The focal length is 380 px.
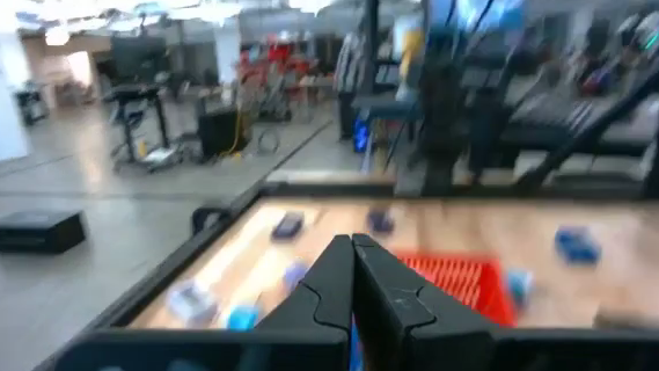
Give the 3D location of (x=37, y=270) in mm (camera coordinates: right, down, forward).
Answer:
(-1764, 515, 2187)

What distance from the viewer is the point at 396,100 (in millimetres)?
1076

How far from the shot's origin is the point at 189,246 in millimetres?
559

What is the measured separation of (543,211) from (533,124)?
1.201 feet

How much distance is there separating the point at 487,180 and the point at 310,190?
350 mm

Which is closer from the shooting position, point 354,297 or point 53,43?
point 354,297

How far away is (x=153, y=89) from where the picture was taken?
3584 mm

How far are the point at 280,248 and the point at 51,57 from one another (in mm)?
5825

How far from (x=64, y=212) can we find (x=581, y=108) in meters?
3.023

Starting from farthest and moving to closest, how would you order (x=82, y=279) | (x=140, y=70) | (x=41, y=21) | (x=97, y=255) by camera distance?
(x=41, y=21) > (x=140, y=70) > (x=97, y=255) > (x=82, y=279)

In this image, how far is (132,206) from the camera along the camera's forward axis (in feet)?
10.251

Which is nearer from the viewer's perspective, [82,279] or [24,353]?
[24,353]

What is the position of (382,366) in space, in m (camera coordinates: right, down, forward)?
(0.010, 0.036, 0.074)

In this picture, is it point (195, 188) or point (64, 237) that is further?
point (195, 188)

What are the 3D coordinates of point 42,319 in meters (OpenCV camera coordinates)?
(-1.378, 0.642, 1.738)

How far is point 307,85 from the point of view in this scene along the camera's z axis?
16.537 ft

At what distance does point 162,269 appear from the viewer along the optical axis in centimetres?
49.7

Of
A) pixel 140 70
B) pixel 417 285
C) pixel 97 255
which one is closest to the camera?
pixel 417 285

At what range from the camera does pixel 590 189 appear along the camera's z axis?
67.9 cm

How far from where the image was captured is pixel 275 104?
16.769 ft

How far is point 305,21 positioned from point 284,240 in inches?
188.51

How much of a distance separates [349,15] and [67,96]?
3.981m

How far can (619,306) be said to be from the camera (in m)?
0.403
